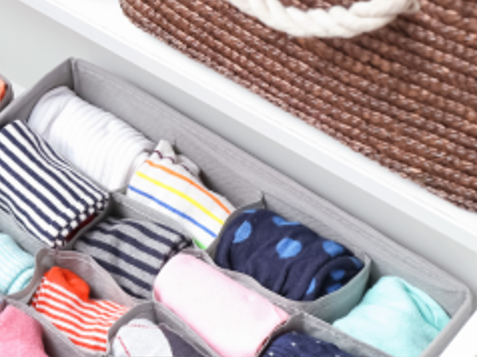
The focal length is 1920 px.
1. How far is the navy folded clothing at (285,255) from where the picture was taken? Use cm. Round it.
110 cm
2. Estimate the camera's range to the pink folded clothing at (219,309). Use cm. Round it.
109 cm
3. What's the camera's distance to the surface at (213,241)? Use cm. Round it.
113 cm
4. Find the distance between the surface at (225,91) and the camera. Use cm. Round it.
100 cm
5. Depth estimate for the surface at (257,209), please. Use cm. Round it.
114 cm
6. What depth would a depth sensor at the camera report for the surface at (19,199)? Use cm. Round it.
115 cm
